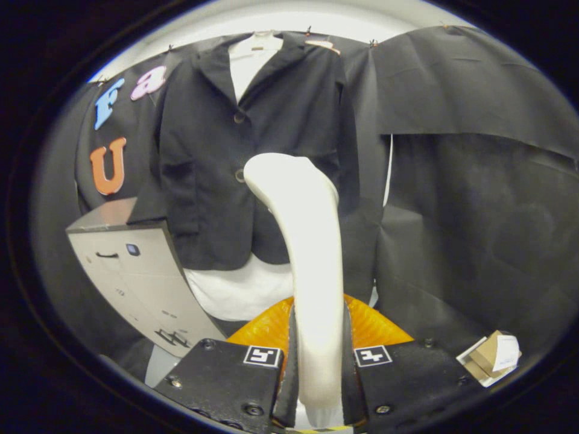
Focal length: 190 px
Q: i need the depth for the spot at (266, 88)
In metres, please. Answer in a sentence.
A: I'd estimate 0.301 metres.
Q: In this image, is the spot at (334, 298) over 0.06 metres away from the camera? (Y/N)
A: Y.
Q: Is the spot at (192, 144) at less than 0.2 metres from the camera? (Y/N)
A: N.
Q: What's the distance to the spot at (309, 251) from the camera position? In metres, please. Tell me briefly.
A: Somewhere near 0.118 metres.
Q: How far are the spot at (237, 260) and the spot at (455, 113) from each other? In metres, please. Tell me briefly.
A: Roughly 0.783 metres.
